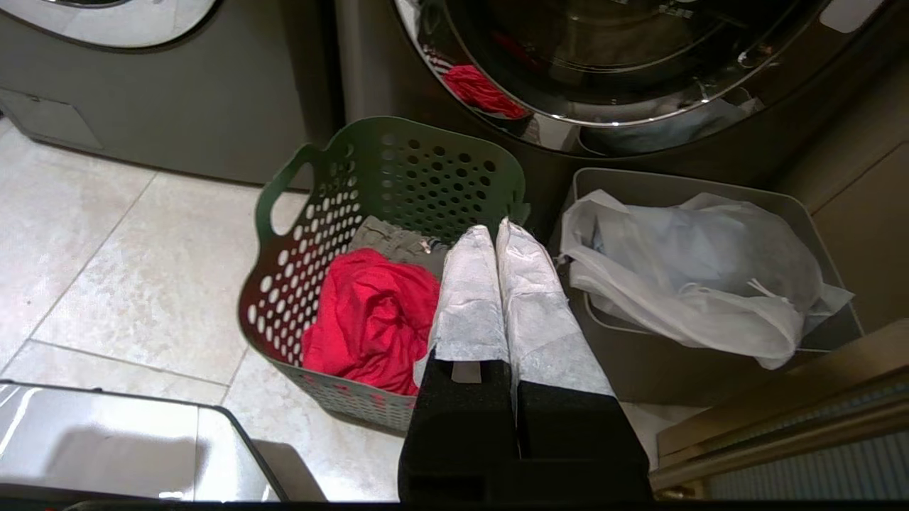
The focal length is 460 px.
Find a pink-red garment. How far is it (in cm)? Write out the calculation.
Pixel: (469, 84)
Edges: (451, 69), (508, 118)
Span in pixels = √((508 − 451)² + (118 − 69)²) = 75 px
True span ≈ 10.4 cm
Distance from the camera = focal length × true span ÷ span in pixels = 460 × 10.4 ÷ 75 = 63.8 cm
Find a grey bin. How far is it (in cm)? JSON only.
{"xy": [664, 373], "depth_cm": 64.7}
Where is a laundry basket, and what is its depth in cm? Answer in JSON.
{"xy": [415, 174], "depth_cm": 73.0}
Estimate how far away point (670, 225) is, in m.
0.58
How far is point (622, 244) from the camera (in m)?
0.56
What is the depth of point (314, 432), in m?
0.70
